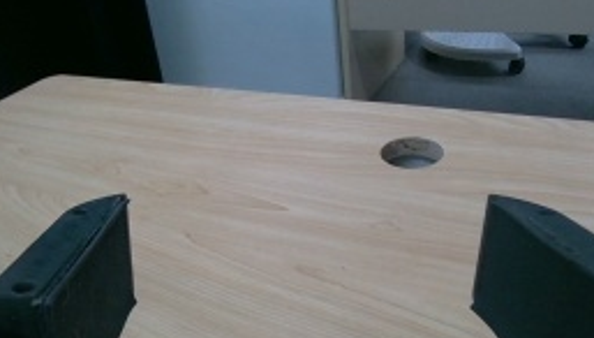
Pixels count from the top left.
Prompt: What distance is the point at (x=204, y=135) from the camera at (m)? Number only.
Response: 0.478

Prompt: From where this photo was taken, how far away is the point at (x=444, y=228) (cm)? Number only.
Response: 32.6

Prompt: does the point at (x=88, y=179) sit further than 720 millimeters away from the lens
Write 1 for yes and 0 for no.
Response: 0

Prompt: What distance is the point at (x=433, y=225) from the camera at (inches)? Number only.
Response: 12.9

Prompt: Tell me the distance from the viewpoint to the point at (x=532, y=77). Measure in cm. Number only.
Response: 178.5

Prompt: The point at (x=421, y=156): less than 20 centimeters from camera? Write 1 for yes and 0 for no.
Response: 0

